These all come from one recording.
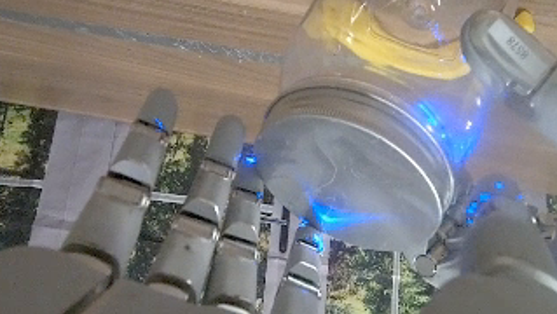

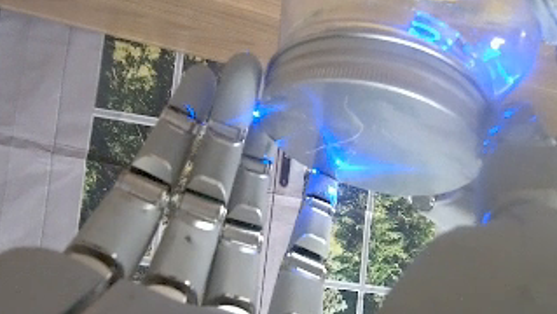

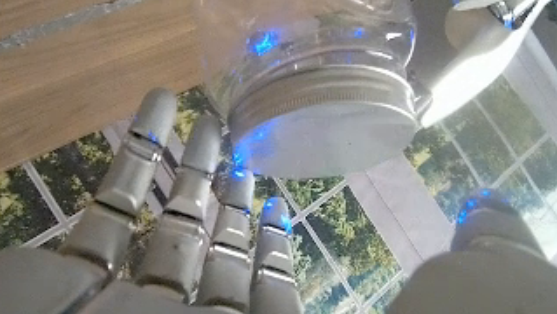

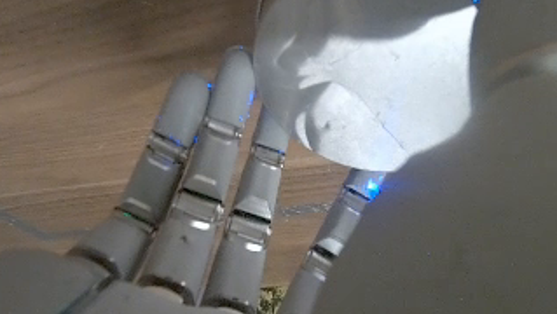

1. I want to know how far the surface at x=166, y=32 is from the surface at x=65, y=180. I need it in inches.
7.8 inches
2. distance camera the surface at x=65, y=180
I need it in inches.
13.7 inches
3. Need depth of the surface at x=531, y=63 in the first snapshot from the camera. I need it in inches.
5.6 inches
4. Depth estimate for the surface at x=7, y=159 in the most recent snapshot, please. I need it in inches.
12.8 inches
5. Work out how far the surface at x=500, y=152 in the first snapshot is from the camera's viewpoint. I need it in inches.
21.5 inches
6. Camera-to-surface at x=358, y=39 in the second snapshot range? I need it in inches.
4.6 inches
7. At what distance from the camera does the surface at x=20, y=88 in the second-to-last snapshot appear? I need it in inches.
18.2 inches
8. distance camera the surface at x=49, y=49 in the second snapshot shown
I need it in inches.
21.9 inches
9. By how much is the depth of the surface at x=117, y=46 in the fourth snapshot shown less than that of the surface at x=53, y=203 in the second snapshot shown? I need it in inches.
13.9 inches
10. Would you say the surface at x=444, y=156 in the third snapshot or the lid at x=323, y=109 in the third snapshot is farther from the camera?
The surface at x=444, y=156 in the third snapshot
